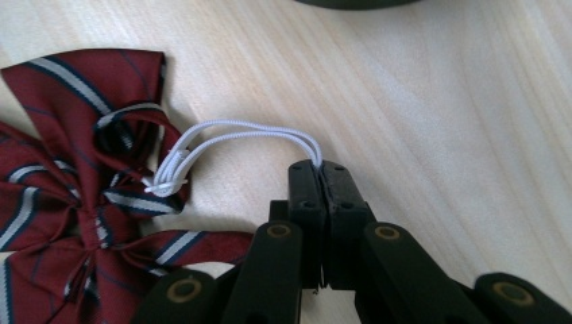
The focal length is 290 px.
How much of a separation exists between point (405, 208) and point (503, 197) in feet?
0.123

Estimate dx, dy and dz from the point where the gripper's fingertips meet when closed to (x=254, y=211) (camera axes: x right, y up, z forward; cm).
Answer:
(-2.1, -1.1, 0.4)

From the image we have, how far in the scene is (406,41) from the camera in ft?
0.351

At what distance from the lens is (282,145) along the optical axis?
11.4 centimetres

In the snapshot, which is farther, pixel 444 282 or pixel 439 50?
pixel 439 50

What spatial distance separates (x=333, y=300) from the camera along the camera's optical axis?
0.119 meters

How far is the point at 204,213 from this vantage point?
11.8 cm

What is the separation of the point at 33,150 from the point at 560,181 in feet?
0.654

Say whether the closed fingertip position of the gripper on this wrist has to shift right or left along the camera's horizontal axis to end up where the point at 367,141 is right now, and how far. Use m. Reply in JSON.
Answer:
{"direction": "right", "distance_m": 0.023}

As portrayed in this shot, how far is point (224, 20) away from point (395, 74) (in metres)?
0.067

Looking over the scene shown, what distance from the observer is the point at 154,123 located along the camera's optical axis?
112 millimetres

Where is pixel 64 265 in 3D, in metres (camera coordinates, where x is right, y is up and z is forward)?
(-0.087, -0.040, 0.114)

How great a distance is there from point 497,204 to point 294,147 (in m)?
0.081

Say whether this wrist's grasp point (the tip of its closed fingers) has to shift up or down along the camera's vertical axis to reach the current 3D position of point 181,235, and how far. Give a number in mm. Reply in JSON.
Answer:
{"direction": "down", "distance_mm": 19}

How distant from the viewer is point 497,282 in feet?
0.185

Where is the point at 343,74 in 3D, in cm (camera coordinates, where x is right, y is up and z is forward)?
(2.2, 3.3, 11.0)

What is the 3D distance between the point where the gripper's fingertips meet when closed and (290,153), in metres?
0.014

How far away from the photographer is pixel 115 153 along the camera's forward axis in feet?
0.349

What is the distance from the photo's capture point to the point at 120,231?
0.349ft

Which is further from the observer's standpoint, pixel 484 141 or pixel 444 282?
pixel 484 141

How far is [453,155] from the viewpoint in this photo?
0.111m

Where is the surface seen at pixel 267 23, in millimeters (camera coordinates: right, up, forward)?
(-6, 52, 109)

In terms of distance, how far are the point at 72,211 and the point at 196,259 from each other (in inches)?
2.00

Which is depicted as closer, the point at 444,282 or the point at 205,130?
the point at 444,282

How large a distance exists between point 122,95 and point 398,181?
0.360ft
